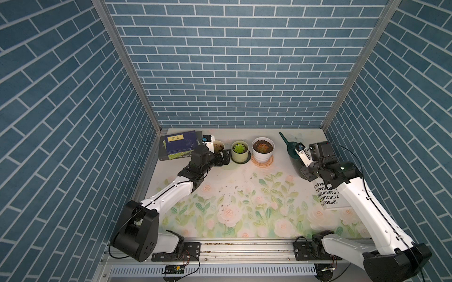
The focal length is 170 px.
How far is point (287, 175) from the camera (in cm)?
100.0
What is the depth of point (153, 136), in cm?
122.7
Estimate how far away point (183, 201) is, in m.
0.898
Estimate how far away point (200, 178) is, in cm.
64.5
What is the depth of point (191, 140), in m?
1.064
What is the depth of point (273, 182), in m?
0.970
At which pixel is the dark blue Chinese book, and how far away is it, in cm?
(176, 143), 105.0 cm
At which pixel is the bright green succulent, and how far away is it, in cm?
(239, 148), 100.7 cm
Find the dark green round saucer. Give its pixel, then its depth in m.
(249, 158), 1.061 m
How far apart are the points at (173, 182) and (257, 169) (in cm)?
56.7
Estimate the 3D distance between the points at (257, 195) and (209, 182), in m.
0.272
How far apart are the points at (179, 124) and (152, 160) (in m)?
0.314
